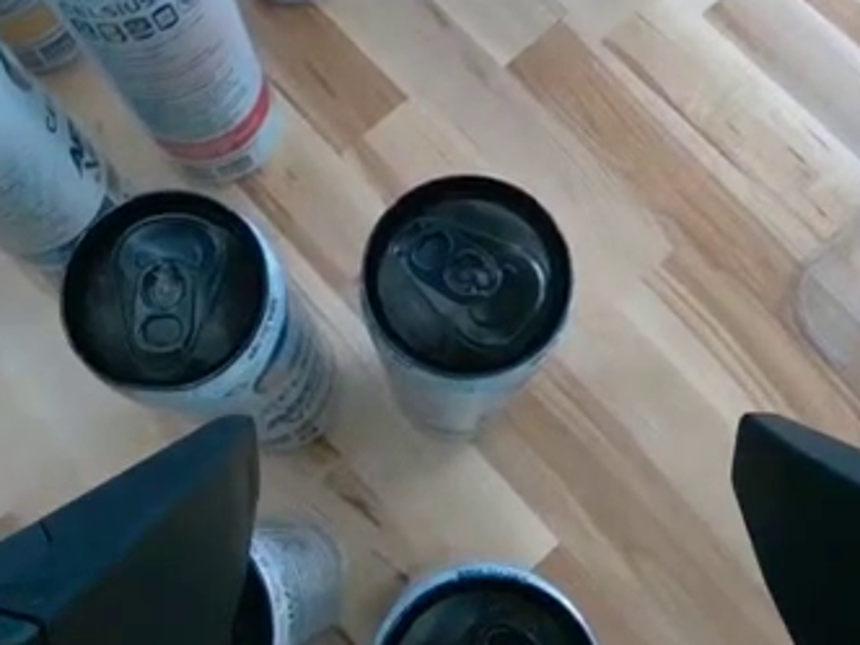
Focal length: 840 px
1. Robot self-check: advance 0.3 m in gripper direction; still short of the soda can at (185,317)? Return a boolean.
False
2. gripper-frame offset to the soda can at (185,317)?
Left: 0.074 m, then down: 0.025 m, then forward: 0.109 m
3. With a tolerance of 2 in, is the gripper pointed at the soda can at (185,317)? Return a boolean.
False
